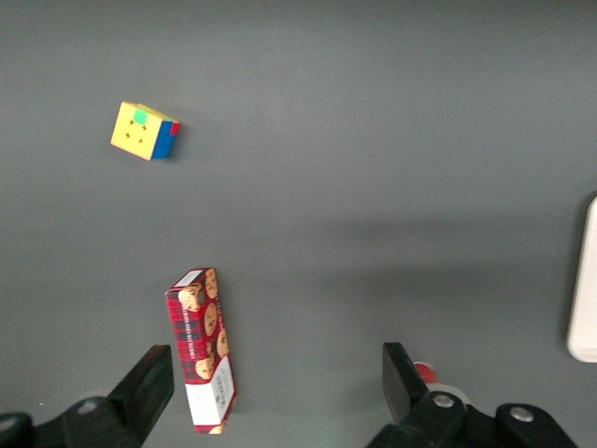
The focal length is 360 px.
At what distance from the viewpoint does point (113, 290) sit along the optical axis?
591 mm

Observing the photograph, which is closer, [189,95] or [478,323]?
[189,95]

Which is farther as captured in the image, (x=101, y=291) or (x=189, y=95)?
(x=101, y=291)

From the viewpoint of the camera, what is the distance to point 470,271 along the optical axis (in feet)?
1.756

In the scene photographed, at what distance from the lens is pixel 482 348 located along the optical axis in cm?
56.2

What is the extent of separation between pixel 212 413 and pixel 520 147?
57.2 centimetres

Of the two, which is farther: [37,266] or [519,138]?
[37,266]

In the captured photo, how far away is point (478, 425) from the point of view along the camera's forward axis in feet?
0.325

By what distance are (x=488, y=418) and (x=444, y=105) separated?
1.518 ft

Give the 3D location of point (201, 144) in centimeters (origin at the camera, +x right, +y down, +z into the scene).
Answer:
(-14.5, -12.3, 52.3)

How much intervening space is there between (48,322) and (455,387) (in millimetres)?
689

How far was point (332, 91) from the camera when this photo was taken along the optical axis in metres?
0.492

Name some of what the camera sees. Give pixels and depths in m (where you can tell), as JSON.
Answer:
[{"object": "cube", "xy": [144, 132], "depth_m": 0.481}, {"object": "bottle", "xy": [426, 373]}, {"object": "cookie box", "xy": [202, 347], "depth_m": 0.508}]

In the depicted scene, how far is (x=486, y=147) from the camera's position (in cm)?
49.3

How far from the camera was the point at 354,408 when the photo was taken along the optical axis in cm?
60.6

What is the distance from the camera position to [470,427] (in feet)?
0.320

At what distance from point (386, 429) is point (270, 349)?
0.534 metres

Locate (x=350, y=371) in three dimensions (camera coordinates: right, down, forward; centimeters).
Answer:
(8.0, 23.2, 59.0)
